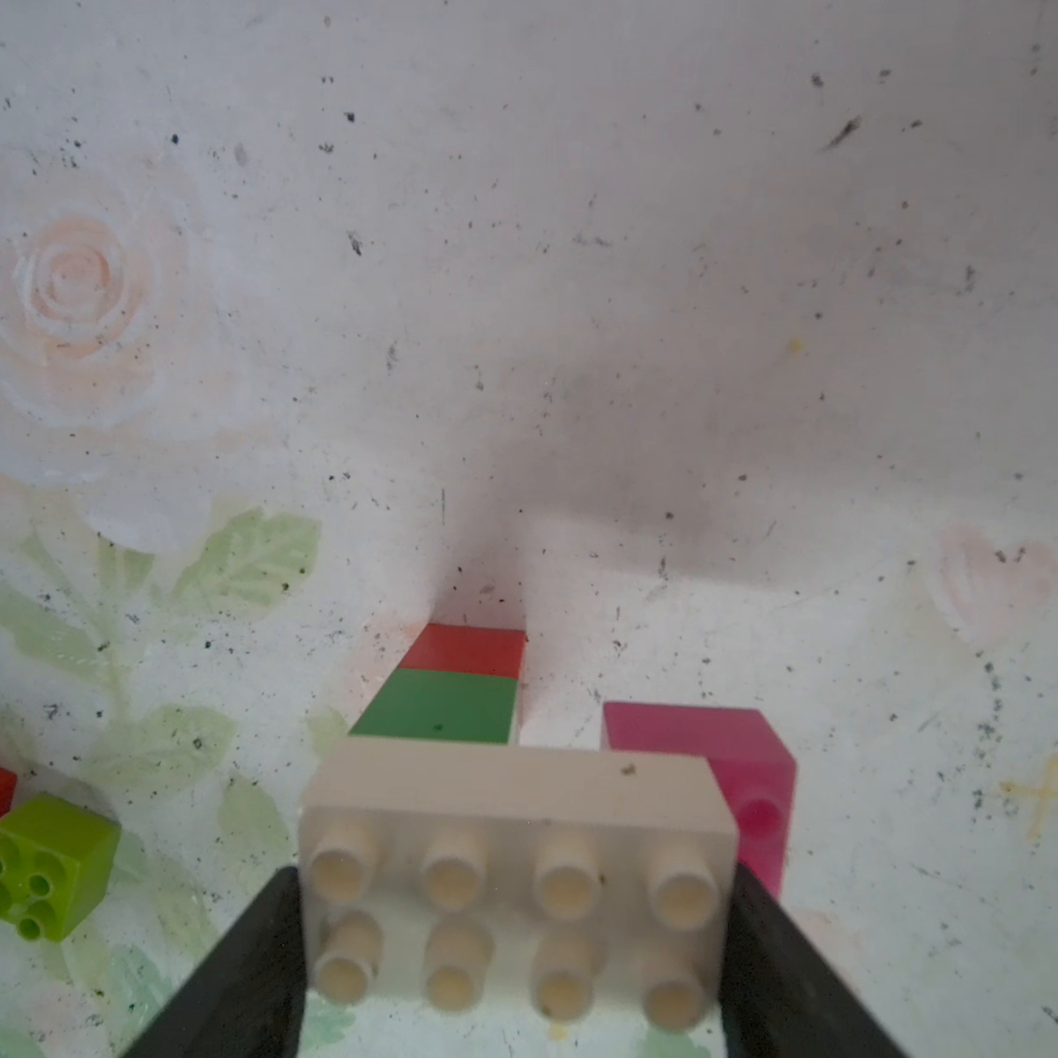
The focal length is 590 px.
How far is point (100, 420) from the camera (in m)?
0.188
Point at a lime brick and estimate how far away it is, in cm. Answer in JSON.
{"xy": [48, 853], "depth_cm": 19.4}
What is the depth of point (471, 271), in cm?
17.1
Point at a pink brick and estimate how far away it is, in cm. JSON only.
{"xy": [771, 765], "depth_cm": 11.3}
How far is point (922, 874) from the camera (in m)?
0.190
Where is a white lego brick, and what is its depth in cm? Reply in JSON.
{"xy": [502, 872], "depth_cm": 8.4}
